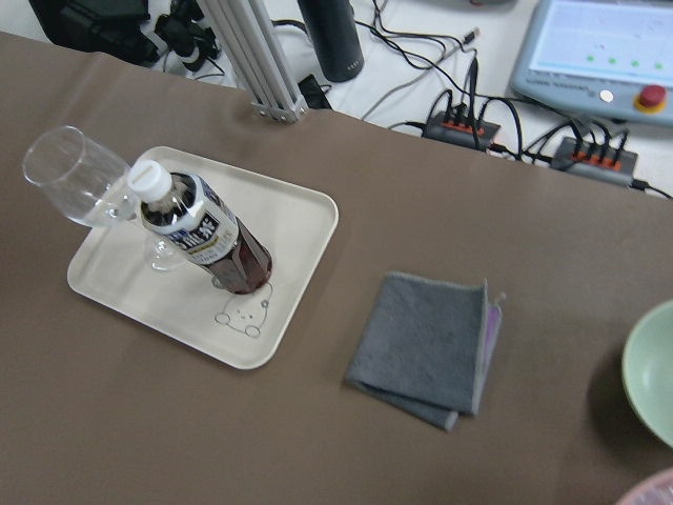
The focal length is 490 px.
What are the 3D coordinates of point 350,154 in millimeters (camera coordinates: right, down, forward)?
(16, -119, 599)

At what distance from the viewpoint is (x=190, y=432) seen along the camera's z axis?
1.657 ft

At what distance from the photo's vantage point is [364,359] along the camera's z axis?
1.594ft

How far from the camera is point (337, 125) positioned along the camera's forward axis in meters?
0.62

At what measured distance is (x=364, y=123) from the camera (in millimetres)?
612

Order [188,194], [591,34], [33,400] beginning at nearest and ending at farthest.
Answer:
[188,194]
[33,400]
[591,34]

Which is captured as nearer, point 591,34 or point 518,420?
point 518,420

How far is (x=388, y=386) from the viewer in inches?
18.56

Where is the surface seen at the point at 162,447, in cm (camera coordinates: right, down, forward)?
(-18.2, 20.5, 50.6)

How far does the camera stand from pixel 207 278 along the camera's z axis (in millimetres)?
574

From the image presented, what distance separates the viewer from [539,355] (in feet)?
1.50

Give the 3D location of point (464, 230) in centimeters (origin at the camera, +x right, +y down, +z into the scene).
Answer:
(13.7, -2.2, 52.5)

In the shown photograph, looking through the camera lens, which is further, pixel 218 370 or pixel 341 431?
pixel 218 370

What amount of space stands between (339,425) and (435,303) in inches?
6.07

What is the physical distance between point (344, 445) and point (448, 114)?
0.46m

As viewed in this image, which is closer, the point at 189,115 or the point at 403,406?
the point at 403,406

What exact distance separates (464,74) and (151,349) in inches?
22.89

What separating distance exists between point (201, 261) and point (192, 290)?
0.13 m

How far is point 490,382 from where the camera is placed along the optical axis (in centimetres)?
45.9

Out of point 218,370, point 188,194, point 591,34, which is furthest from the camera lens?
point 591,34

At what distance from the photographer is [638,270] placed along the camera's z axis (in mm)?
469

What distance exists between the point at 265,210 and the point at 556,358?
1.170 feet

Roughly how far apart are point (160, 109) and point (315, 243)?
33.5cm
